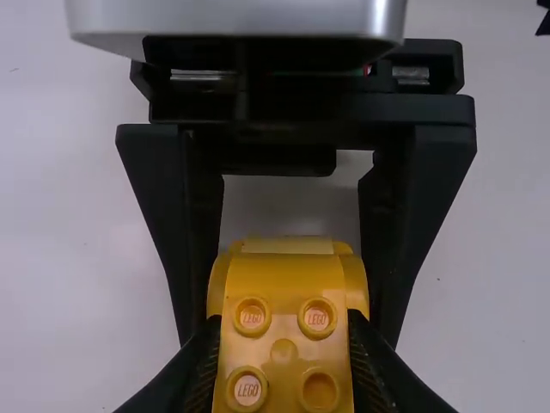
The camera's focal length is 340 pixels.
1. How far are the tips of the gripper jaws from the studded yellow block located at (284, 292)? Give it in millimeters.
I'd put it at 15 mm.
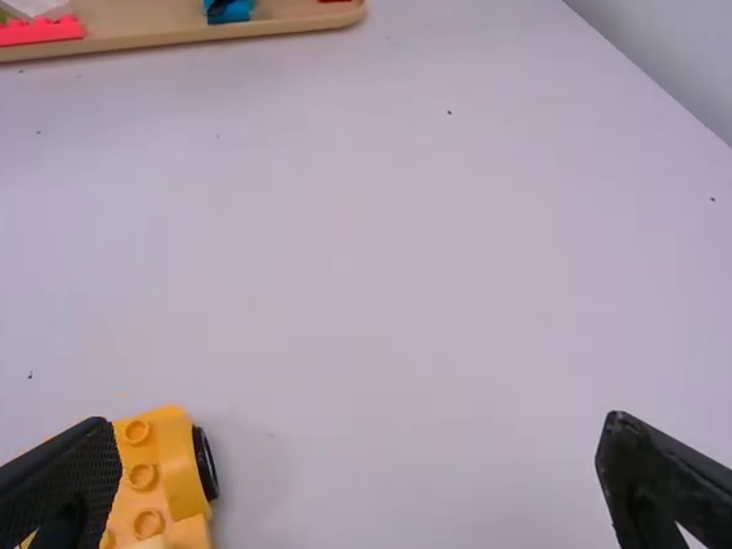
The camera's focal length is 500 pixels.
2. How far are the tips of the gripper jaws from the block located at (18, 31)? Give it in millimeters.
I'd put it at 383 mm.
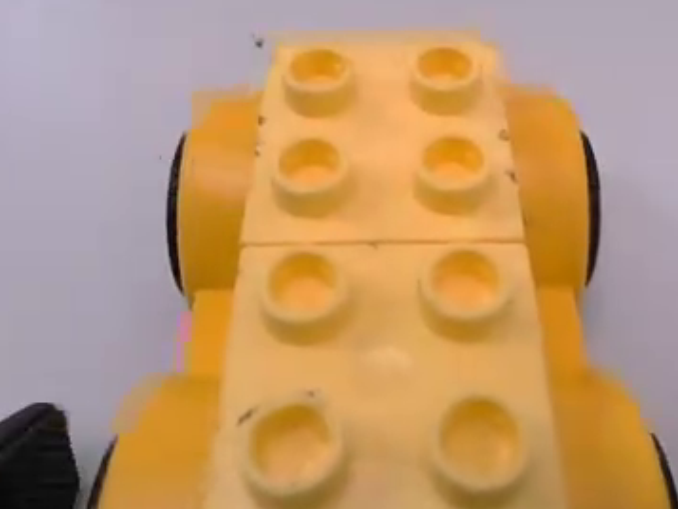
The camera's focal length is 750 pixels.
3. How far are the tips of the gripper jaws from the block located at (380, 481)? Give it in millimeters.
I'd put it at 30 mm.
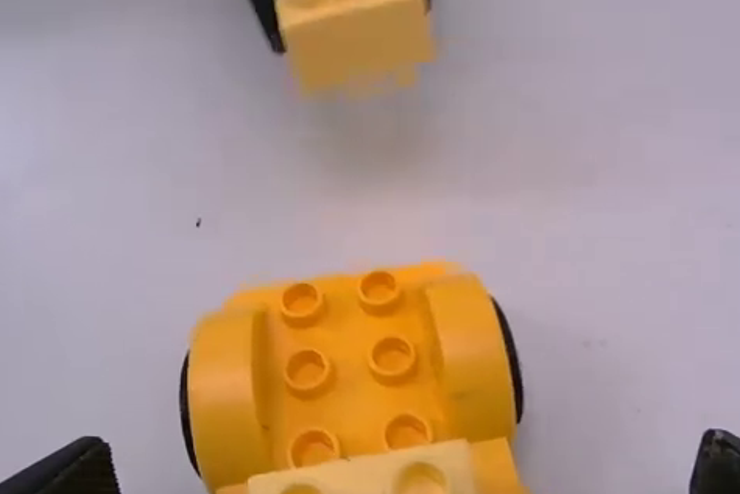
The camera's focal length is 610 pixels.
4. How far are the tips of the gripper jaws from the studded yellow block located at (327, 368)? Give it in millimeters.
I'd put it at 25 mm.
